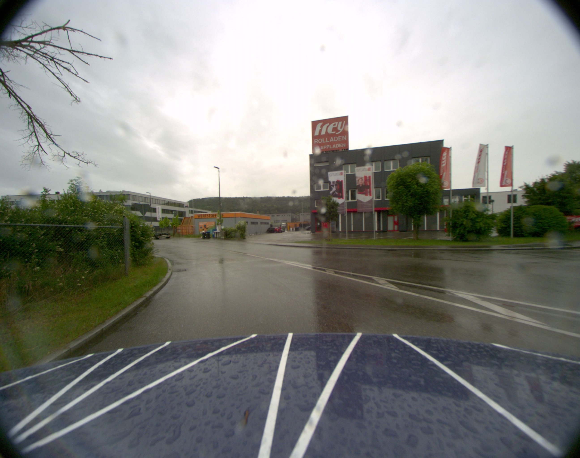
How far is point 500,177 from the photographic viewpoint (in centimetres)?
1520

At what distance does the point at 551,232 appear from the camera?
15471mm

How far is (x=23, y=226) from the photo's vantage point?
424 cm

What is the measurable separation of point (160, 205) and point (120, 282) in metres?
76.1

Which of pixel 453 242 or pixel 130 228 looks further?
pixel 453 242

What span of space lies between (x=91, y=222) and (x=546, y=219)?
27.5 metres

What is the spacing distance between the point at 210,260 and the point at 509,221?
23087mm

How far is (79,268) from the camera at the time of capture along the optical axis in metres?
5.22

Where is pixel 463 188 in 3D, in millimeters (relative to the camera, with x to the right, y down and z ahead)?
(36741, -9112, 43478)

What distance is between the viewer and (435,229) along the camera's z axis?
26786mm

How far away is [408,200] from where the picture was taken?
1501 cm

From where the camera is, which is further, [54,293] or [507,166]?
[507,166]

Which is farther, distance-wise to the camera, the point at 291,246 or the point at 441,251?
the point at 291,246

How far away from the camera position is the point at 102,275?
5836 millimetres

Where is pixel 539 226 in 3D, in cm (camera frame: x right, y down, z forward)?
(1917, -34, 1572)

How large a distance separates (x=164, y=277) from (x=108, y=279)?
1564 millimetres

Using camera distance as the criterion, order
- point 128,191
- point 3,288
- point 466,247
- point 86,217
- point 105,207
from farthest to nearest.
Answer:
point 128,191
point 466,247
point 105,207
point 86,217
point 3,288

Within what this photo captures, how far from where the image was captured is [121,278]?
6.42 m

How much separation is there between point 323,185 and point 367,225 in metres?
8.83

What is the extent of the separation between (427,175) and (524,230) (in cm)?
952

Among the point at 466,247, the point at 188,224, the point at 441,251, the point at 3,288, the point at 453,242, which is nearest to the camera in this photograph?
the point at 3,288

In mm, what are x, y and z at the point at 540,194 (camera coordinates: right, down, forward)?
(21615, -3196, 17623)

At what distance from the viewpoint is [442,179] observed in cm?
1509
